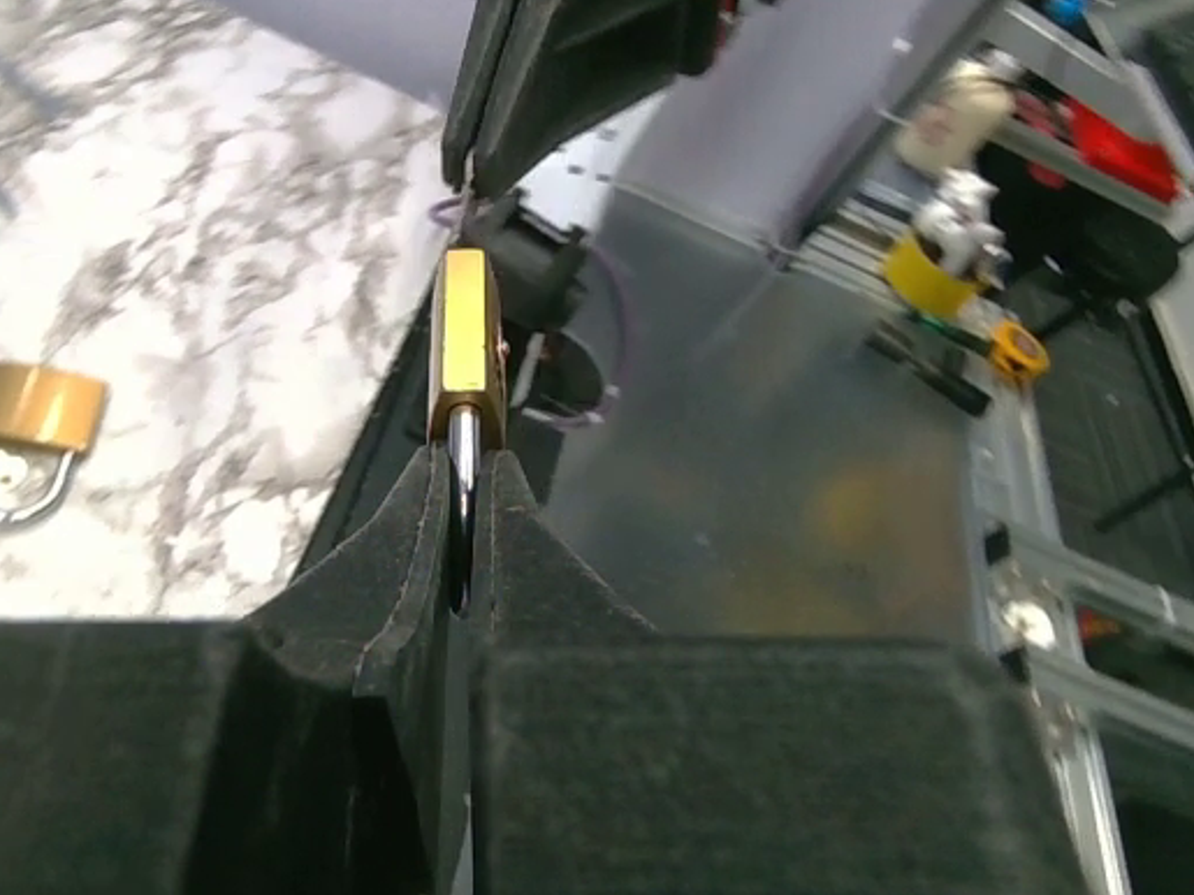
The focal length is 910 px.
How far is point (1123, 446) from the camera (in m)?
2.289
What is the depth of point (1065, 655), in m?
0.712
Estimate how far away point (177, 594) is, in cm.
51.7
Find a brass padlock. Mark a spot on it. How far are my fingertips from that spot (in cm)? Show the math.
Where the fingertips would meet: pixel (470, 471), depth: about 14.9 cm
Brass padlock: pixel (35, 413), depth: about 53.0 cm
Forward = object depth - fingertip depth = 53.0 - 14.9 = 38.1 cm
Right of the fingertips: about -27.2 cm
Down from the fingertips: about 1.5 cm
Total distance = sqrt(forward^2 + right^2 + down^2) = sqrt(38.1^2 + (-27.2)^2 + 1.5^2) = 46.8 cm
